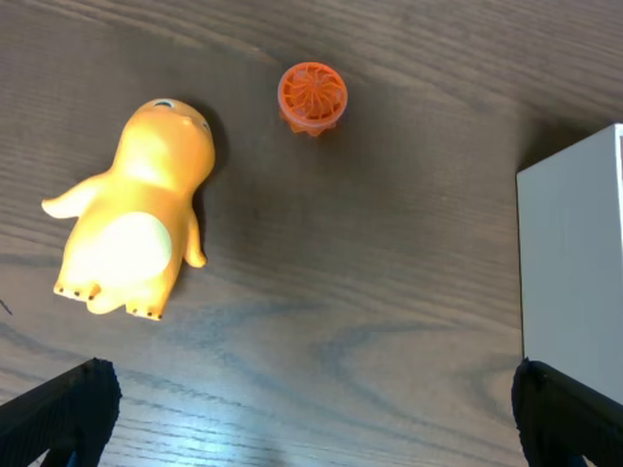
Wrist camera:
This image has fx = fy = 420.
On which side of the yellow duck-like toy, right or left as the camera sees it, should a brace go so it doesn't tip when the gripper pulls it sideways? Right.
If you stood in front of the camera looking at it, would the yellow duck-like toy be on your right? Yes.
